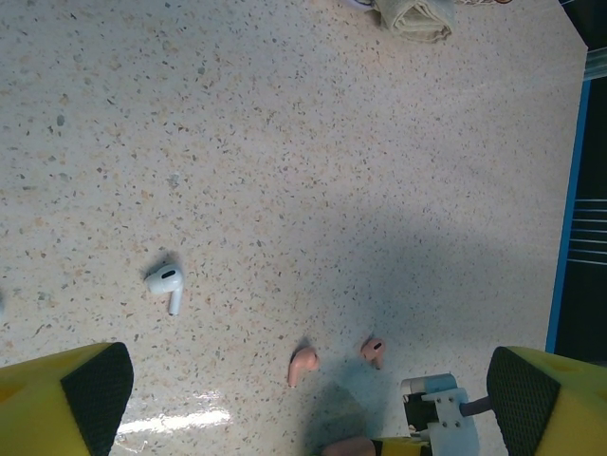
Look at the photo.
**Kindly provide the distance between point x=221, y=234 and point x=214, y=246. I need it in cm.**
0.9 centimetres

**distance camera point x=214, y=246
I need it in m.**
0.242 metres

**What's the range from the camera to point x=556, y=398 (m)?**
0.070 metres

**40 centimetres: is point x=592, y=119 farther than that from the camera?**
yes

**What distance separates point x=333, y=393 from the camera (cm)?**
31.4 centimetres

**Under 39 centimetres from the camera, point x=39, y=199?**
yes

